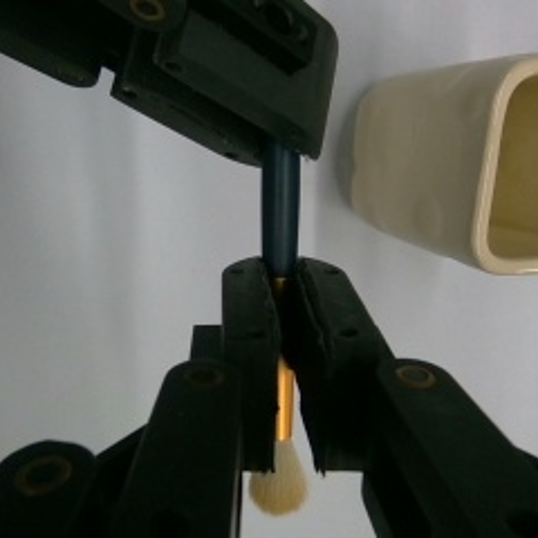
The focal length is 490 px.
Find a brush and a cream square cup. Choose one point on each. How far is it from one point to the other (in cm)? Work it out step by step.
Brush: at (279, 173), depth ≈ 8.8 cm
Cream square cup: at (512, 202), depth ≈ 25.3 cm
Gap across the image ≈ 13.7 cm
Depth gap = 25.3 − 8.8 = 16.5 cm
Total distance = √(gap across the image² + depth gap²) = √(13.7² + 16.5²) = 21.4 cm
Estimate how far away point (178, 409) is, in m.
0.061
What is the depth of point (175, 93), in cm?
8.9
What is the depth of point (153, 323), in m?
0.273
